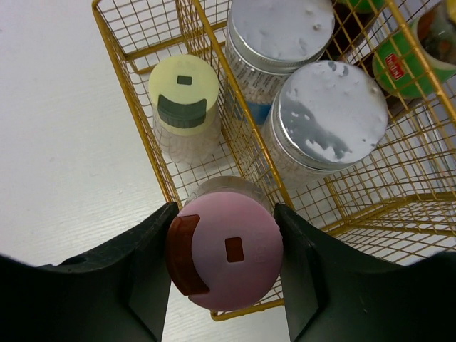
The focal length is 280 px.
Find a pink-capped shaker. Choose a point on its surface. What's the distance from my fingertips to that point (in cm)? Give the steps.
Where the fingertips would meet: pixel (225, 209), depth ≈ 14.9 cm
Pink-capped shaker: pixel (226, 251), depth ≈ 10.6 cm
Forward = object depth − fingertip depth = 10.6 − 14.9 = -4.3 cm
Right of the fingertips ≈ 0.0 cm
Down from the fingertips ≈ 1.0 cm
Distance = √(forward² + right² + down²) = √((-4.3)² + 0.0² + 1.0²) = 4.4 cm
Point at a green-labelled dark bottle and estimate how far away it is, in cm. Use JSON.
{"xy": [406, 60], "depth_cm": 14.2}
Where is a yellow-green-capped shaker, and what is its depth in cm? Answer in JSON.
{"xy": [184, 95], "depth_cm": 18.0}
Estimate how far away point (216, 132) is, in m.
0.24
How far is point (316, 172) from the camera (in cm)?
15.2
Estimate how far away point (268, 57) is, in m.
0.14
